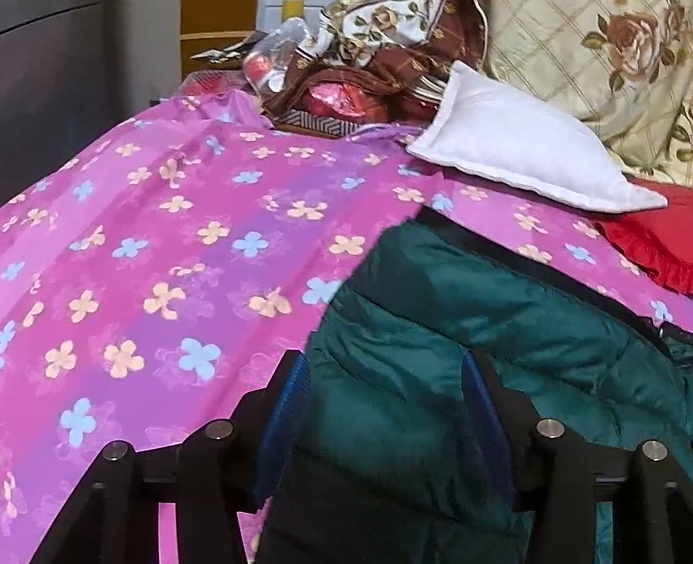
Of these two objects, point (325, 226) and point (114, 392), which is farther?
point (325, 226)

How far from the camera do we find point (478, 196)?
19.60 inches

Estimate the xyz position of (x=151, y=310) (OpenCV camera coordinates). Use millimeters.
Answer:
(-182, 28, 310)

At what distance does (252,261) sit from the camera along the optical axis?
1.202 feet

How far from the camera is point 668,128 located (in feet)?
1.858

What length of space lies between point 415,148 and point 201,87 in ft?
1.832

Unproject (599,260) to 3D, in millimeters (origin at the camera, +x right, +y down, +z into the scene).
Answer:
(334, -25, 406)

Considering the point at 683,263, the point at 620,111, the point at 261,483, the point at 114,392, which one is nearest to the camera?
the point at 261,483

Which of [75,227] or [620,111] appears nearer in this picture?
[75,227]

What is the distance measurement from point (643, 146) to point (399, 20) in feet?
2.191

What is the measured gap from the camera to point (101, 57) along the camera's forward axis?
34.54 inches

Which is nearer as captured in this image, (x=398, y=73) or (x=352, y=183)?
(x=352, y=183)

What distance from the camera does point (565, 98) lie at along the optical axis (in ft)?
2.198

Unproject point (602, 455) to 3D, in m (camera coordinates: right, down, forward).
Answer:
(0.058, 0.042, 0.063)

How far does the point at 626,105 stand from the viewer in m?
0.578

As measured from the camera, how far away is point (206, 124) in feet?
1.927

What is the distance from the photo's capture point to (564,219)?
18.63 inches

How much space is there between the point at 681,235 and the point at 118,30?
74.69 inches

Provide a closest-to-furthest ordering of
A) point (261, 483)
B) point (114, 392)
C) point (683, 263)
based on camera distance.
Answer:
point (261, 483)
point (114, 392)
point (683, 263)

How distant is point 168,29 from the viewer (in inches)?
39.90

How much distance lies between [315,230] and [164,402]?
24.5 centimetres

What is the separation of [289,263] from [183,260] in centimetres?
11.5

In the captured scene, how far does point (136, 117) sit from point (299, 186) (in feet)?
1.335
